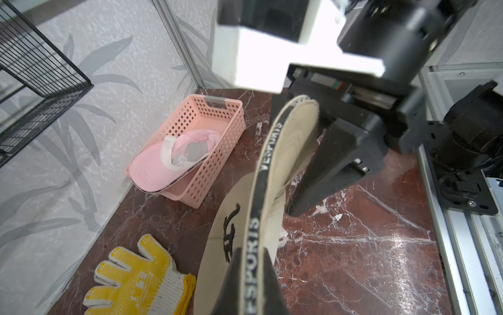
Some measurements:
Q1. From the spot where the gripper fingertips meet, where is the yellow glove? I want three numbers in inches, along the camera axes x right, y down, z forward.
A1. (-8.1, 7.5, 9.8)

